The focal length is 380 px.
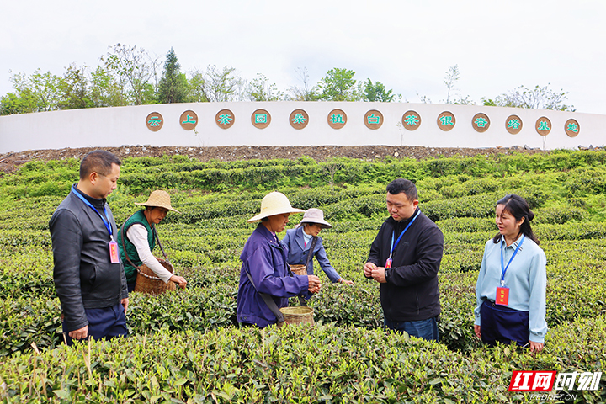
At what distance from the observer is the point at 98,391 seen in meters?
1.71

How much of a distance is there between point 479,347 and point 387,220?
4.60 feet

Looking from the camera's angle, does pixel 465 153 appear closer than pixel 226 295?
No

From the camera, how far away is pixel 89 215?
2.55 meters

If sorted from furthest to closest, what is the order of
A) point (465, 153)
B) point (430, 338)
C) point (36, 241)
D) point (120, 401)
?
point (465, 153)
point (36, 241)
point (430, 338)
point (120, 401)

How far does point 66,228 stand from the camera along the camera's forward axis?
2379mm

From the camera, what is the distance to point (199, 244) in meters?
7.76

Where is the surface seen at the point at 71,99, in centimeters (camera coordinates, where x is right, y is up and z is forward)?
(-1797, 793, 2908)

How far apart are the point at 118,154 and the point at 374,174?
12.8 meters

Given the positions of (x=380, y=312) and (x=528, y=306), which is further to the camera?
(x=380, y=312)

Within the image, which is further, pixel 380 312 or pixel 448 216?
pixel 448 216

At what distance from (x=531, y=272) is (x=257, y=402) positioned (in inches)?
80.3

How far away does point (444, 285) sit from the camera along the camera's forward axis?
4621 mm

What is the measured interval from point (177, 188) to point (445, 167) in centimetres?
1137

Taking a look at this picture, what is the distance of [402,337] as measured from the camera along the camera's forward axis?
2.61 metres

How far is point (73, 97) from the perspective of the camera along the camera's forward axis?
29.1 meters

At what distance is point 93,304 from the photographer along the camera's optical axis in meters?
2.54

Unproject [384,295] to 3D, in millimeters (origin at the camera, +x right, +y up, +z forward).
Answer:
(652, -747, 3012)

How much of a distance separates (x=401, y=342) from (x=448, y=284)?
2439 millimetres

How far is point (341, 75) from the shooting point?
38719 mm

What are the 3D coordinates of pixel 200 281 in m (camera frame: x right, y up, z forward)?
(-1.31, -1.02, 4.82)

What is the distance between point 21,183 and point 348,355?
19167 millimetres

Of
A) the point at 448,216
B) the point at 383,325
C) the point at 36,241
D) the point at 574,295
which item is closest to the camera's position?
the point at 383,325
